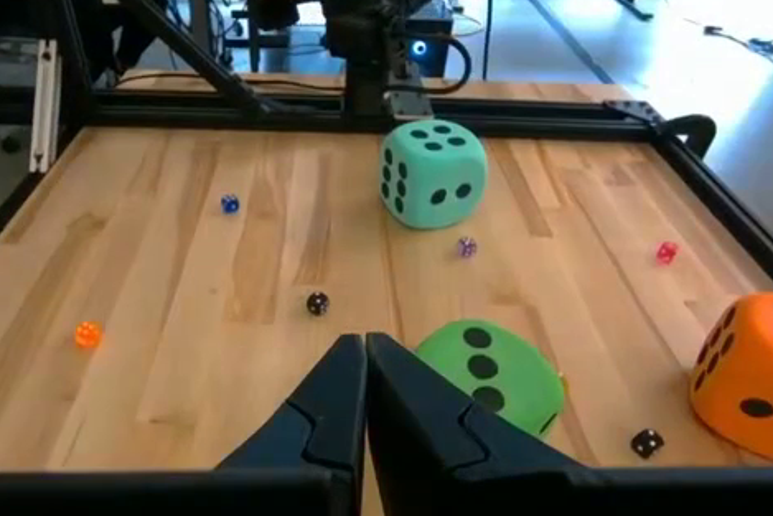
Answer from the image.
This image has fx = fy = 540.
Question: Which way should I jog the tool to line it up with the bright green die at (493,365), left or right?
Answer: Right

Question: How far left or right of the fingertips is the orange die at (89,333)? Answer in cm.
Answer: Left by 19.0 cm

Question: So is the turquoise die at (434,159) left of the fingers, or right of them?
Answer: Right

